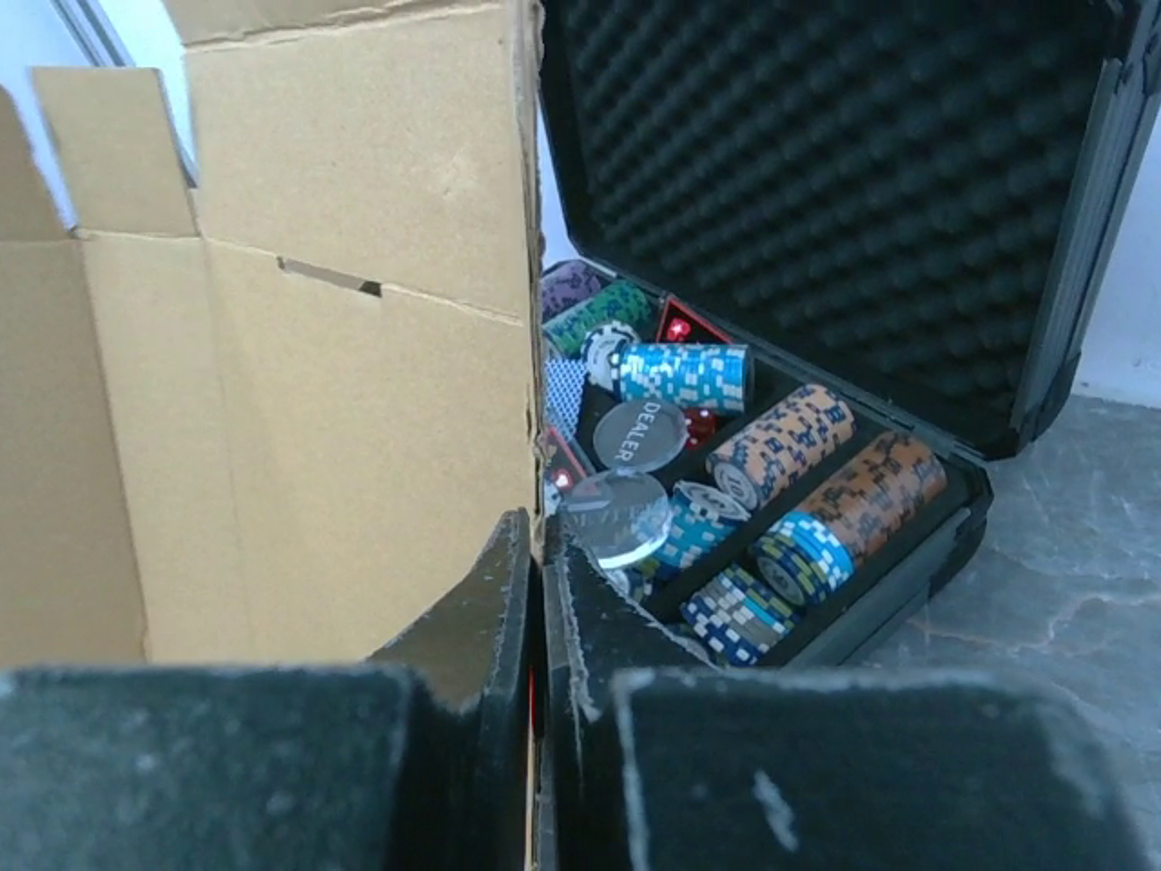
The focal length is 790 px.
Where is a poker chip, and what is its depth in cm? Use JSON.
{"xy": [695, 376], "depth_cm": 41.9}
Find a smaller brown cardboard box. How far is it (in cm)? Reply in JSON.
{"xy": [162, 430], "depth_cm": 29.4}
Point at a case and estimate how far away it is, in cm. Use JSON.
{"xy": [846, 167], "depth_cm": 35.4}
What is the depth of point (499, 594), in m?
0.099
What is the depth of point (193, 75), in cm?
23.6
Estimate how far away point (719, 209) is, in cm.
44.8
